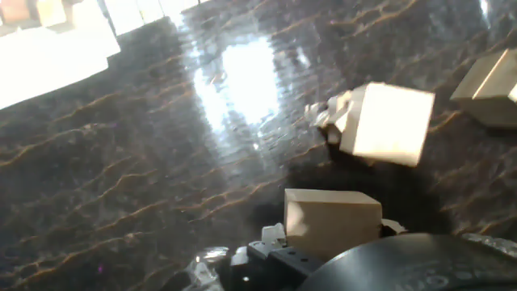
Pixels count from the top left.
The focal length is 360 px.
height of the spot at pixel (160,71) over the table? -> Approximately 0.0 centimetres
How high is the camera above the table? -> Approximately 46.8 centimetres
